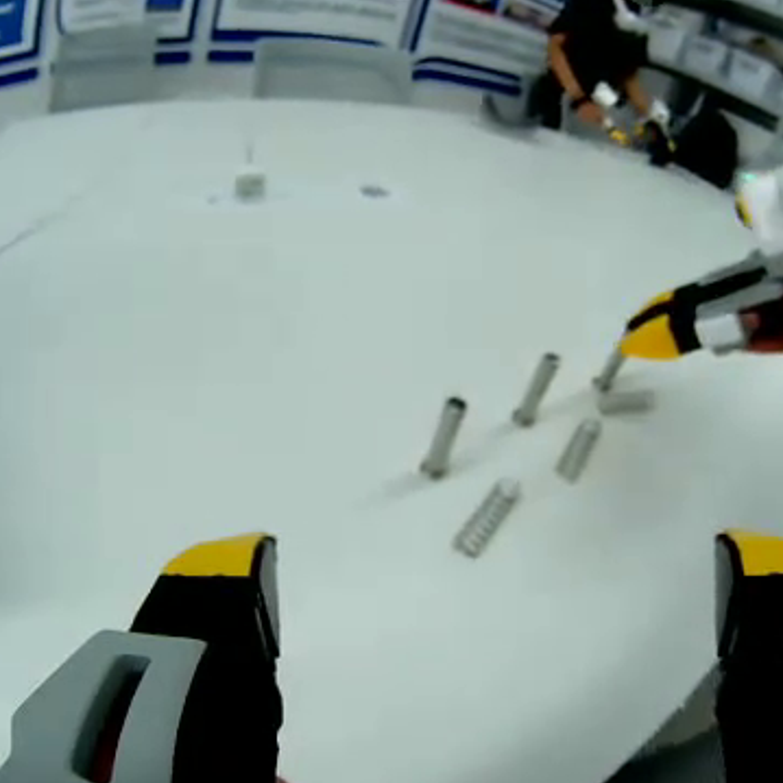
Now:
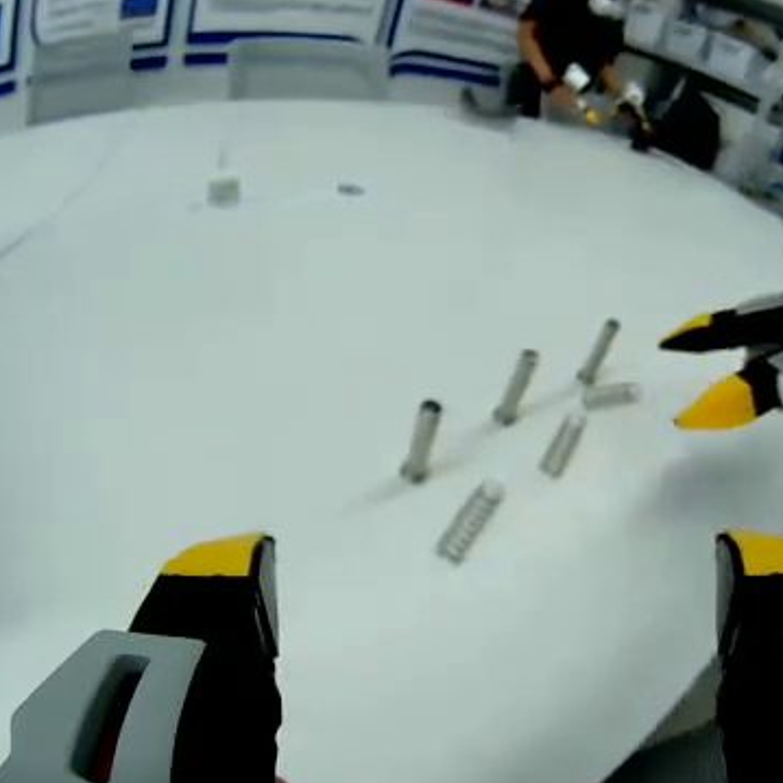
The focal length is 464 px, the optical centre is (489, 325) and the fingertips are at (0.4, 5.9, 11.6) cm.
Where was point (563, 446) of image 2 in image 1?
[579, 449]
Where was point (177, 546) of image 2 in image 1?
[180, 545]
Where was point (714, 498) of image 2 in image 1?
[723, 506]
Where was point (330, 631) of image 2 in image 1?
[341, 625]
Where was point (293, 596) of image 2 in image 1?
[306, 588]
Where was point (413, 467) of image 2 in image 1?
[432, 464]
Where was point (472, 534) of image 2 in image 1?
[489, 531]
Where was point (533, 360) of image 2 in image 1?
[555, 364]
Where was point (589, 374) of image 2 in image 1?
[606, 381]
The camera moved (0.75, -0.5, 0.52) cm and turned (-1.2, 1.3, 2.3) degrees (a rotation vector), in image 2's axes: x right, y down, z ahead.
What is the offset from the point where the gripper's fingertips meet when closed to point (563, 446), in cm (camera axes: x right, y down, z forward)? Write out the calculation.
Match in image 1: (579, 449)
Lens distortion: too large to triangulate
Depth ≈ 29.9 cm
Right of the camera ≈ 4.9 cm
Down from the camera ≈ 8.0 cm
Offset = (right, down, depth) - fingertips = (4.9, 8.0, 29.9) - (0.4, 5.9, 11.6) = (4.5, 2.1, 18.3) cm
If I closed now, would that point be between the fingertips? no
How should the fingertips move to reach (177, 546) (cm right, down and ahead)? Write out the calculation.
Match in image 1: (180, 545)
Lens distortion: too large to triangulate
Depth ≈ 17.6 cm
Right of the camera ≈ -15.8 cm
Down from the camera ≈ 11.2 cm
Offset = (right, down, depth) - fingertips = (-15.8, 11.2, 17.6) - (0.4, 5.9, 11.6) = (-16.2, 5.3, 6.0) cm
If I closed now, would that point be between the fingertips? no
